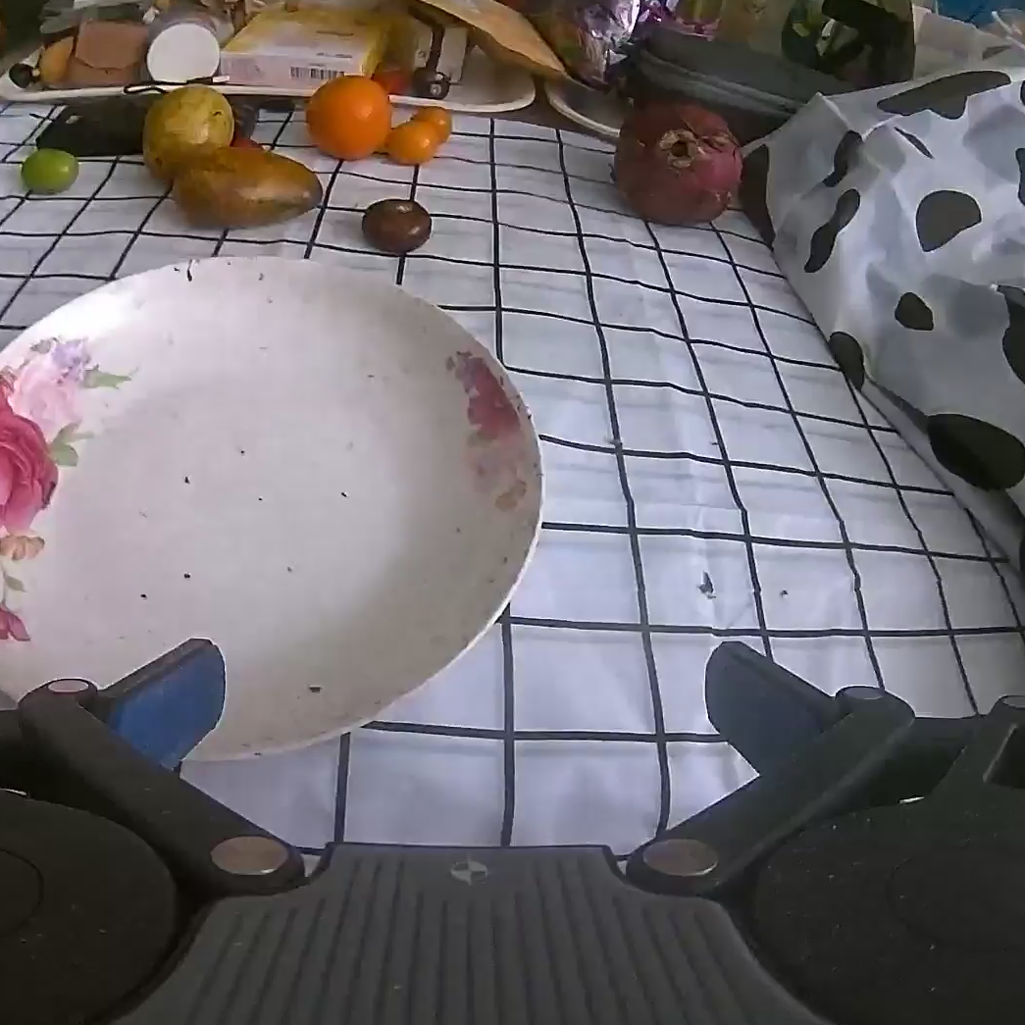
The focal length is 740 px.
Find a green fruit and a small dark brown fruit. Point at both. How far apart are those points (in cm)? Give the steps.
Green fruit: pixel (48, 169), depth ≈ 35.0 cm
Small dark brown fruit: pixel (397, 227), depth ≈ 34.6 cm
Offset across the image ≈ 21.6 cm
Depth offset = 35.0 − 34.6 = 0.4 cm
Distance = √(offset across the image² + depth offset²) = √(21.6² + 0.4²) = 21.6 cm
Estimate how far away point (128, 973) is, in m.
0.039
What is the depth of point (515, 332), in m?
0.325
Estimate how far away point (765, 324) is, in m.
0.364
